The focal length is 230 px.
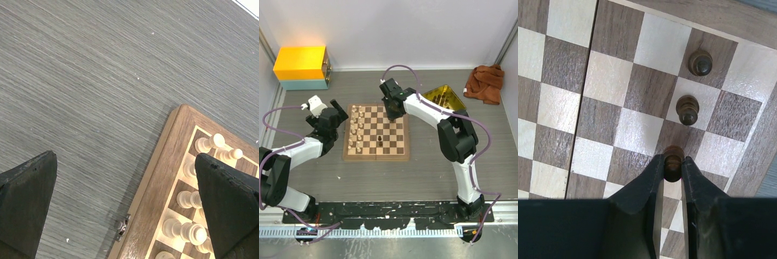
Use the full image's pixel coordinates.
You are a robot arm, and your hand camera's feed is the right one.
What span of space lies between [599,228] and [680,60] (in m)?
0.129

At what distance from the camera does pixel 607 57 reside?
154 mm

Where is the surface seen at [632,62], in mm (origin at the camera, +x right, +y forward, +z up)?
(-9, 152, 43)

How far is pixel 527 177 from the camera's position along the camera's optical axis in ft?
0.636

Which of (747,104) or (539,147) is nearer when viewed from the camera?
(747,104)

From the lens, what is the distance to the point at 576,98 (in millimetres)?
166

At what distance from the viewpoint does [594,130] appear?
0.172 m

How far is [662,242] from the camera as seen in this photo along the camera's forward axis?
19.9cm

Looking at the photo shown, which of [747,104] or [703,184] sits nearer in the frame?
[703,184]

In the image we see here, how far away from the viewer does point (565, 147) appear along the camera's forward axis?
0.180 m

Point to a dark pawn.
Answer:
(673, 156)

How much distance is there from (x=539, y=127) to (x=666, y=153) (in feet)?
0.311

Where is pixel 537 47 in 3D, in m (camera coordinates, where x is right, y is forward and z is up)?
(-0.069, 0.158, 0.052)

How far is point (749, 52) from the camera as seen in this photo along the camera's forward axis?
140mm

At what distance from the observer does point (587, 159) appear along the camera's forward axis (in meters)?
0.181

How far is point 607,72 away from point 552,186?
10.2 cm

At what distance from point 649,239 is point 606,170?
117 millimetres

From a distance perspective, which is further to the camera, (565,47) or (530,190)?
(530,190)
